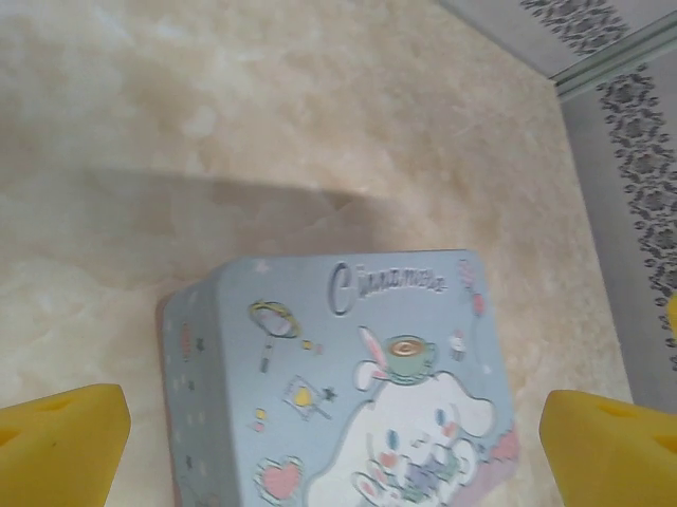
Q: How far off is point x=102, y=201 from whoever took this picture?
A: 7.8 in.
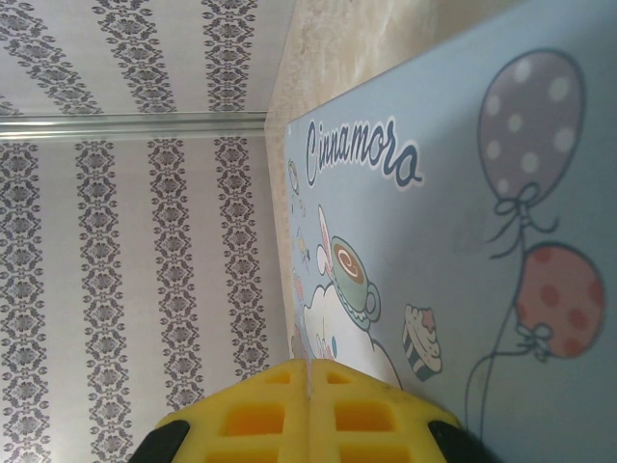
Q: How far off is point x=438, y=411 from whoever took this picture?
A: 2.6 in.
